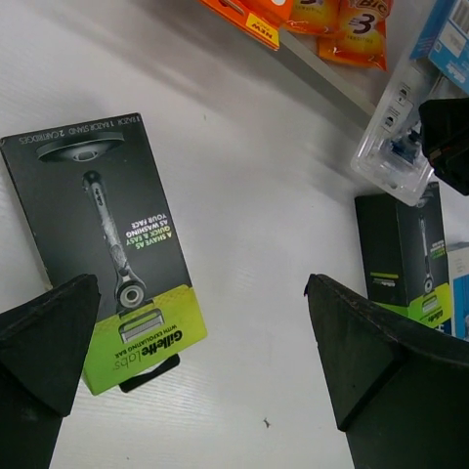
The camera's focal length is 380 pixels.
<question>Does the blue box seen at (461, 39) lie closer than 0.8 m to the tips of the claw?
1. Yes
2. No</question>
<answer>1</answer>
